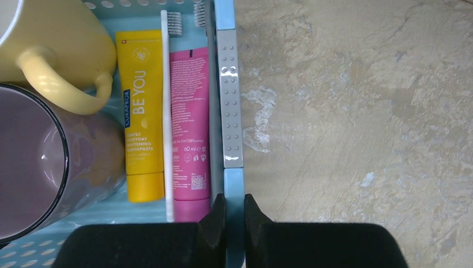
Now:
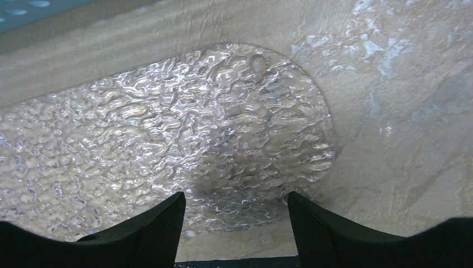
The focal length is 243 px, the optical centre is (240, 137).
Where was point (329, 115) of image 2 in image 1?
out of view
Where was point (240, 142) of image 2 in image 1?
out of view
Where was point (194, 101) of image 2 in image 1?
out of view
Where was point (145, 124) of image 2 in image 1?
out of view
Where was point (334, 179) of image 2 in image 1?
out of view
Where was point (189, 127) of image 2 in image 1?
out of view
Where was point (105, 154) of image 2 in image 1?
out of view
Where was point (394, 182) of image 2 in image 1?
out of view
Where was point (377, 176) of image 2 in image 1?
out of view
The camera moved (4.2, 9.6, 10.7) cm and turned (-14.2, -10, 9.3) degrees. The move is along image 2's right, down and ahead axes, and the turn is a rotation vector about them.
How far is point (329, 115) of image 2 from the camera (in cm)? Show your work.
In image 1: out of view, so can't triangulate
Depth by eye ≈ 13.7 cm
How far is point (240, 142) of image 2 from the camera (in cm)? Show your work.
In image 1: out of view, so can't triangulate
Depth by eye ≈ 14.9 cm
